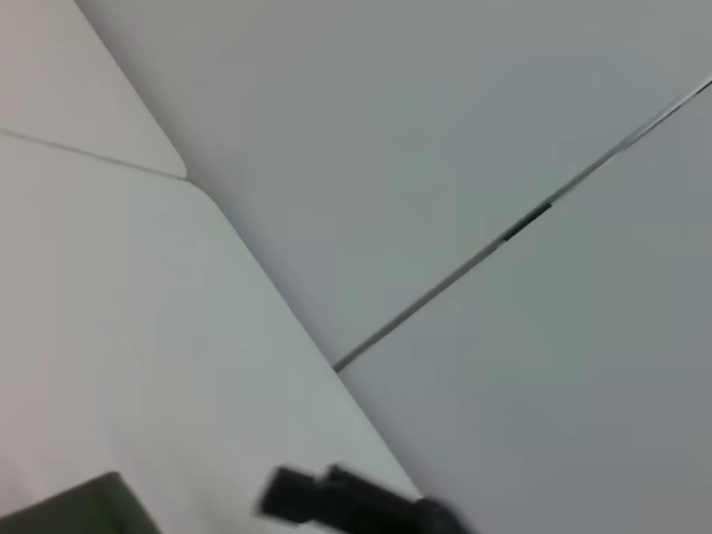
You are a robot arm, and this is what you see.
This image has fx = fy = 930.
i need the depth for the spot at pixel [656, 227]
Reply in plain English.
I'd estimate 62.5 cm.
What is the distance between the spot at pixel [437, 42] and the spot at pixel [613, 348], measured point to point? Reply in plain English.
Somewhere around 25.0 cm.
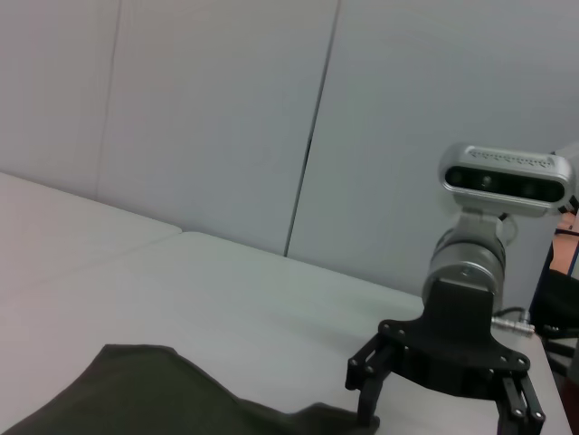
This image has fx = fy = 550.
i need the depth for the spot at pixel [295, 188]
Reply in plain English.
I'd estimate 91.0 cm.
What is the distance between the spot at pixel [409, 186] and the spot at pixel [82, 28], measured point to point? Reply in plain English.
Somewhere around 62.4 cm.
